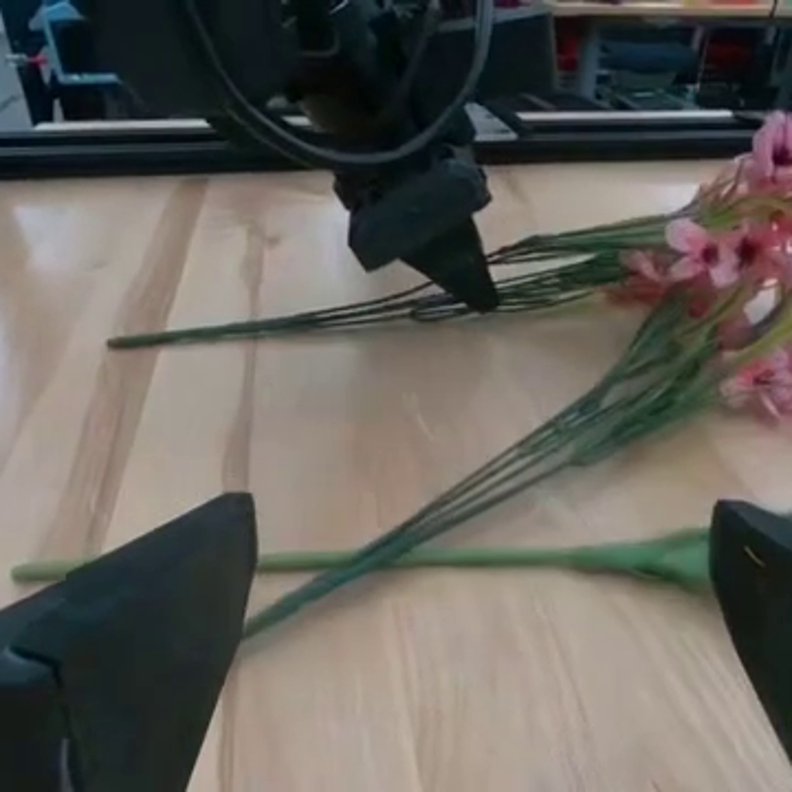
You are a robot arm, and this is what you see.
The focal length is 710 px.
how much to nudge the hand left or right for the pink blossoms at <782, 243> Around 0.134m right.
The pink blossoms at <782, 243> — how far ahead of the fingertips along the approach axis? The pink blossoms at <782, 243> is 0.192m ahead.
